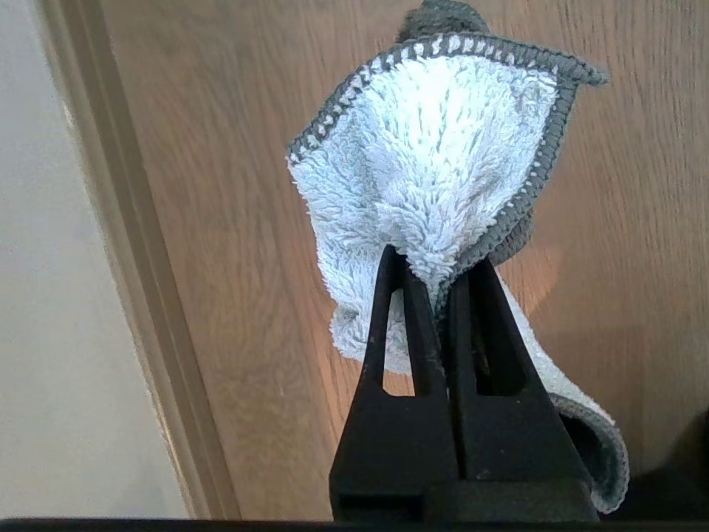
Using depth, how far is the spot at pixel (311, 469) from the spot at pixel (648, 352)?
Around 42.1 centimeters, point to point.
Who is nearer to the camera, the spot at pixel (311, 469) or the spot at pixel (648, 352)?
The spot at pixel (648, 352) is closest.
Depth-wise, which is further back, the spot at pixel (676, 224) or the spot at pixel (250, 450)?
The spot at pixel (250, 450) is the farther one.
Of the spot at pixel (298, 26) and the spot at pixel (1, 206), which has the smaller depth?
The spot at pixel (1, 206) is closest.
